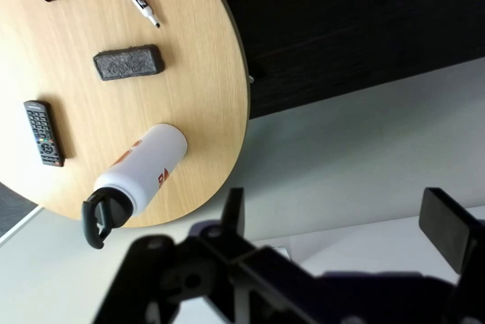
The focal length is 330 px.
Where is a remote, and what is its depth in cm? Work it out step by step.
Location: (45, 132)
Edges: (35, 101), (53, 166)
Apparent size = sqrt((53 - 35)^2 + (166 - 101)^2) = 67 px
Real size ≈ 15.7 cm
Distance from the camera = focal length * real size / apparent size = 330 * 15.7 / 67 = 77.3 cm
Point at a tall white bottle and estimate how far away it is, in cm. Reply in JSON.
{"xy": [148, 162], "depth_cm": 60.6}
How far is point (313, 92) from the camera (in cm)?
132.0
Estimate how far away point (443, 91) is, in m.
1.048
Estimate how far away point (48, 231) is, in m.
1.035
